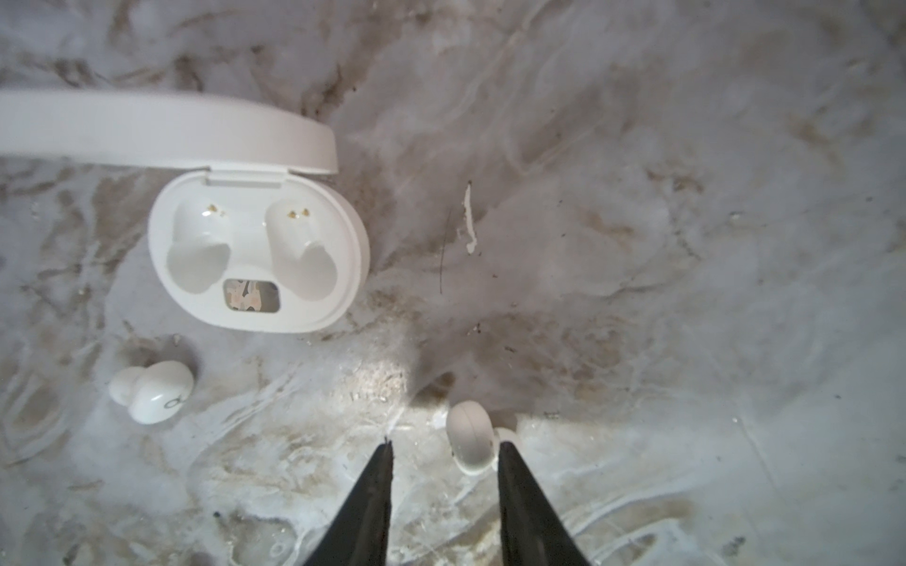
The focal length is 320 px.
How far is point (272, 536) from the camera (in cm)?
13.2
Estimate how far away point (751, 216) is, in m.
0.09
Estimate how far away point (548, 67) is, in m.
0.08
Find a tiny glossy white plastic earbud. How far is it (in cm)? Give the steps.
Pixel: (152, 390)
Opposite edges: (113, 399), (193, 387)
Size in the image = sqrt((193 - 113)^2 + (399 - 387)^2) = 81 px
True size ≈ 2.6 cm
Depth = focal length * true size / size in the image = 320 * 2.6 / 81 = 10.3 cm
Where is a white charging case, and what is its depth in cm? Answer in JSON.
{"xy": [243, 220], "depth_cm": 8.1}
